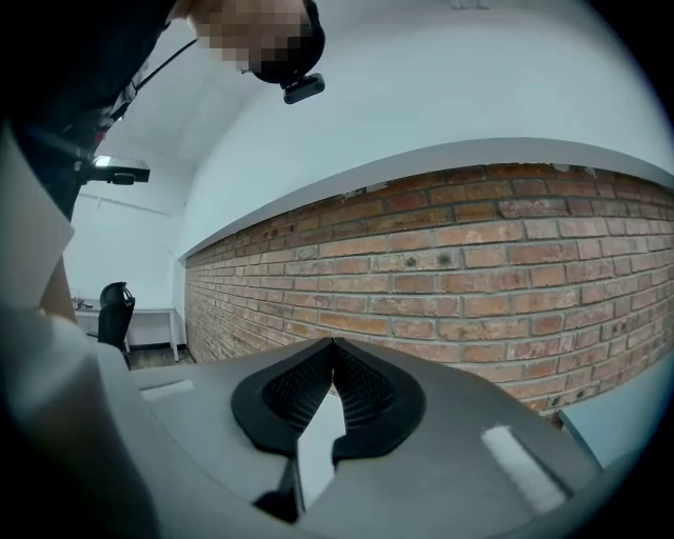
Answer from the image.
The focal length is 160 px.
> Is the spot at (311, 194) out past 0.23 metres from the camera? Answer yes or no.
Yes
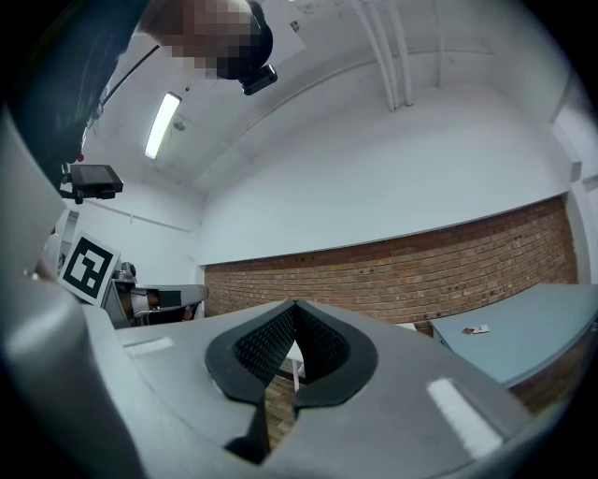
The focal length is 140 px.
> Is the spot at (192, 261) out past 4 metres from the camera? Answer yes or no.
No
